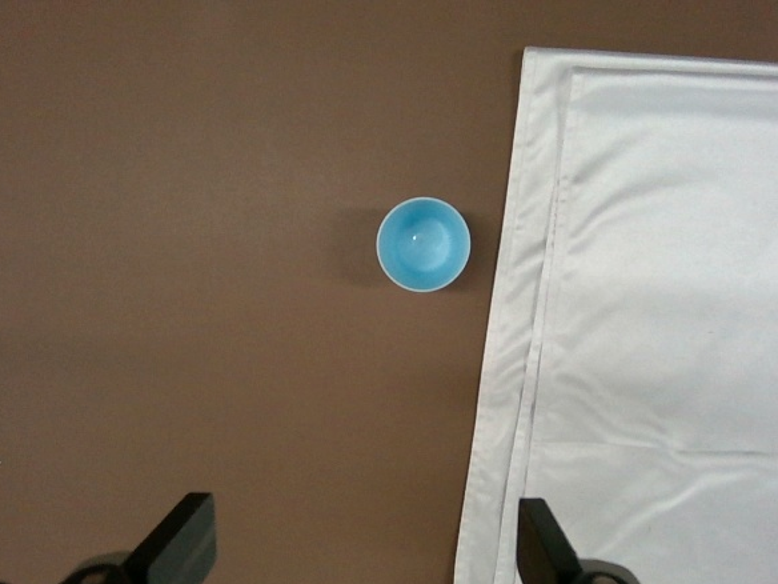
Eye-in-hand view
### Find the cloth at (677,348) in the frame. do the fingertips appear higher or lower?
lower

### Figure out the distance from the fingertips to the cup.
14.5 inches

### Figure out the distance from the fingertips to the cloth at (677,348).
17.5 inches

